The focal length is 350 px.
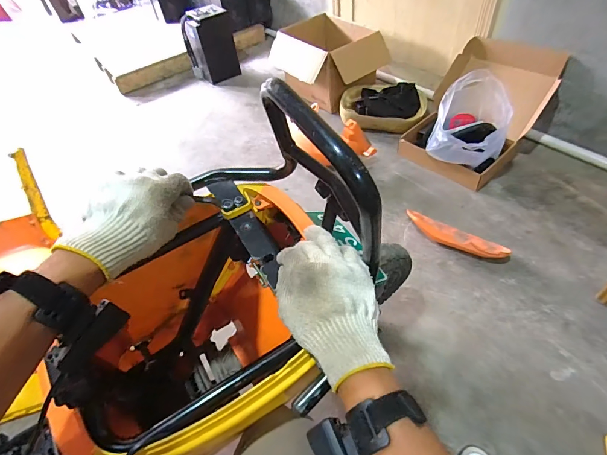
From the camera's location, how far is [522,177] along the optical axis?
1368 millimetres

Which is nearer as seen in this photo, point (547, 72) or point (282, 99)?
point (282, 99)

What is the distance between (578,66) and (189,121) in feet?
5.52

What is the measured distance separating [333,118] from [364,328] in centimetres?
159.7

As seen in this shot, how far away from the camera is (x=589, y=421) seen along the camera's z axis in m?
0.82

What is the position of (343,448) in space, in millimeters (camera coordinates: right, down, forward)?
(34, 189, 303)

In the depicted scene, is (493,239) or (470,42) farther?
(470,42)

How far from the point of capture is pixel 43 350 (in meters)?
0.31

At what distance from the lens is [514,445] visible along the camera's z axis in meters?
0.80

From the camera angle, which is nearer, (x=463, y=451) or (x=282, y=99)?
(x=282, y=99)

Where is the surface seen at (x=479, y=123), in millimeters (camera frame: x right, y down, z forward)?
(664, -393, 1331)

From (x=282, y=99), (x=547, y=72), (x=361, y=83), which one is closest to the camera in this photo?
(x=282, y=99)

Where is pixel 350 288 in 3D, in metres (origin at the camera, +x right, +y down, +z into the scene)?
(0.048, 0.062, 0.358)

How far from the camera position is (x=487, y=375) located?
896 millimetres

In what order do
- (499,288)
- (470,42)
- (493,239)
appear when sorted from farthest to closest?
(470,42)
(493,239)
(499,288)

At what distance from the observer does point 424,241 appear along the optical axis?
1.19 meters

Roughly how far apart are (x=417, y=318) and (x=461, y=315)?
12.2 centimetres

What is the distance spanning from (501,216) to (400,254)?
2.288ft

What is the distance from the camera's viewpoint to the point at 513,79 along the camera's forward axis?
1.42 meters

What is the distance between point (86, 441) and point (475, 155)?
126.4cm

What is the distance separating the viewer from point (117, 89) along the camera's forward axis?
2.14 metres

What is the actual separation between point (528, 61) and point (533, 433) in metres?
1.28

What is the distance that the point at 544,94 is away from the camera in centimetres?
134.2
